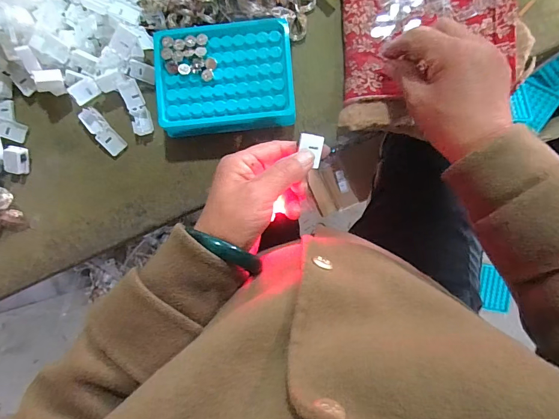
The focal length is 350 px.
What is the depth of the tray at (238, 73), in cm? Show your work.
Edges: (155, 86), (292, 70)
True size ≈ 13.6 cm
Size in the image = √((292 − 155)² + (86 − 70)²) = 138 px
Depth = focal length × true size / size in the image = 350 × 13.6 / 138 = 34.5 cm
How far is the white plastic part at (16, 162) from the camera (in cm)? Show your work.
Edges: (16, 146), (16, 174)
True size ≈ 2.9 cm
Size in the image = 174 − 146 = 28 px
Depth = focal length × true size / size in the image = 350 × 2.9 / 28 = 36.2 cm
